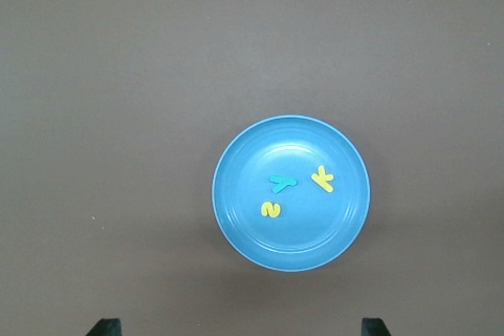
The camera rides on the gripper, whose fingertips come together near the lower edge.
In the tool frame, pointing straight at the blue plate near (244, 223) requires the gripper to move down.
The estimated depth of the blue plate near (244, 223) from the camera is 528 mm.
